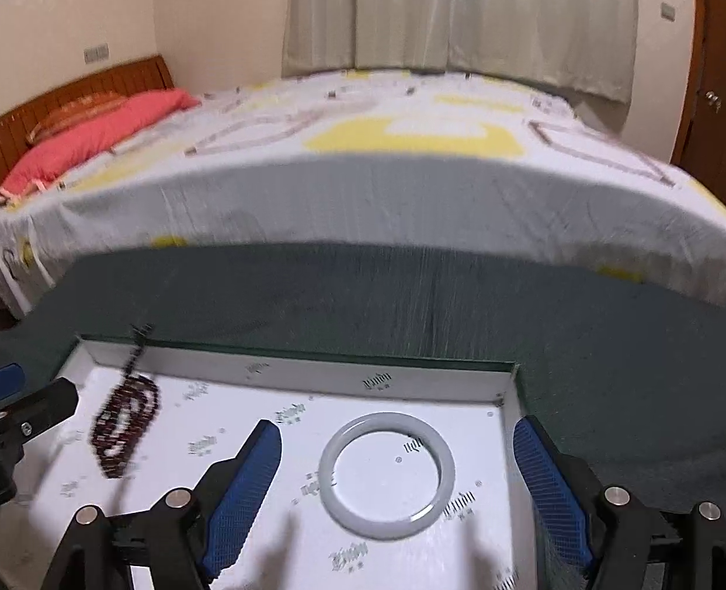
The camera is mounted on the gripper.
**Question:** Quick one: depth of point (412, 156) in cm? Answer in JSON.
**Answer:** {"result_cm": 34.0}

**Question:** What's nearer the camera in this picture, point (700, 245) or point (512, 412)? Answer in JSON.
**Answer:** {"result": "point (512, 412)"}

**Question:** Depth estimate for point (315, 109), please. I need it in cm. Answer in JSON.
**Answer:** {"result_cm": 67.6}

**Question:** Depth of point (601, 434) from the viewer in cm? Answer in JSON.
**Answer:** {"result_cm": 17.2}

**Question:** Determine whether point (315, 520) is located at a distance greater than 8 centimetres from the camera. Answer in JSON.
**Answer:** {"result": true}

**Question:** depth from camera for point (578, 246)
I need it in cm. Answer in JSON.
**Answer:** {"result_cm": 32.4}

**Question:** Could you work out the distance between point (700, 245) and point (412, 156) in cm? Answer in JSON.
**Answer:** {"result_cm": 35.1}

